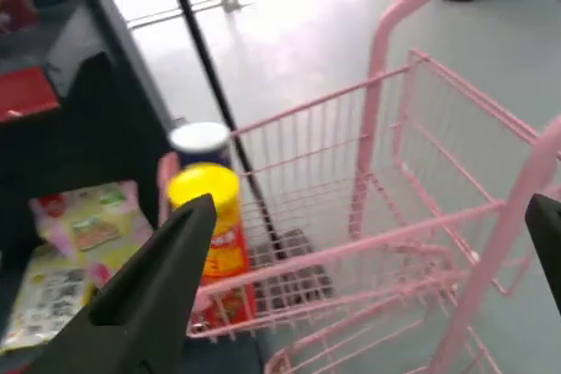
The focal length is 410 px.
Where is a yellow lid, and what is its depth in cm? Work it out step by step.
Position in the image: (206, 178)
Opposite edges: (170, 182), (239, 190)
Apparent span = sqrt((239 - 170)^2 + (190 - 182)^2) = 69 px
Real span ≈ 6.7 cm
Depth = focal length * real span / apparent span = 410 * 6.7 / 69 = 39.8 cm
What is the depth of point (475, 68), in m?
2.34
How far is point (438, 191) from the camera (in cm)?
161.2
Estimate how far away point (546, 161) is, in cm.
38.5
